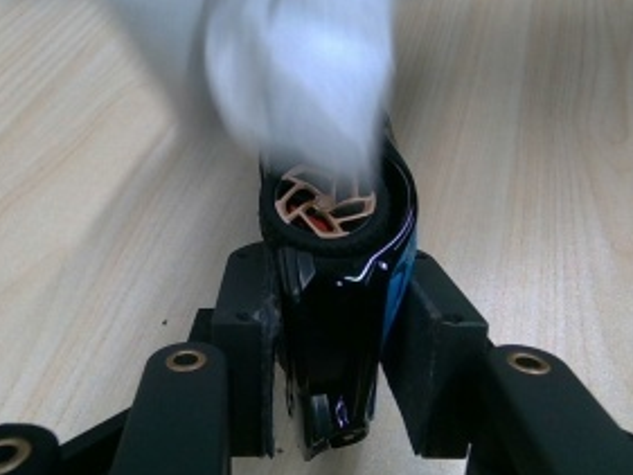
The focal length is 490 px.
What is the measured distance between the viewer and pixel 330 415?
89mm

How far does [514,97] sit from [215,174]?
0.399ft

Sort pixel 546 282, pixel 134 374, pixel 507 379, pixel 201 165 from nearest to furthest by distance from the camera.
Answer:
pixel 507 379
pixel 134 374
pixel 546 282
pixel 201 165

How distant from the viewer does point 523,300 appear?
147mm

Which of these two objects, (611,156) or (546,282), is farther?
(611,156)

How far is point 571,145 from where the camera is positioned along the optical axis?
0.607ft

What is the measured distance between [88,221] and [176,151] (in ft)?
0.13

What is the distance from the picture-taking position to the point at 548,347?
5.47 inches

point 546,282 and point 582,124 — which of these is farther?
point 582,124

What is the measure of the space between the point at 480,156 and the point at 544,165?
22 mm

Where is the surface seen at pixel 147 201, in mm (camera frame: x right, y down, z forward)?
(-58, -12, 163)

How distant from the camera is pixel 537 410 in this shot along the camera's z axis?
0.203 ft

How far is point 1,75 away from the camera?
0.650 ft

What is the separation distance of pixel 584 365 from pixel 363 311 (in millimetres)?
85

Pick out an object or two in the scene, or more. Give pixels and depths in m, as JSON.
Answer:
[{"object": "wipe", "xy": [302, 59], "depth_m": 0.072}]

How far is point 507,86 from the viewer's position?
20.4cm

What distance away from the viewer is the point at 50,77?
0.20 meters

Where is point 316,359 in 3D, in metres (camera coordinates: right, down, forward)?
(0.000, 0.022, 0.087)
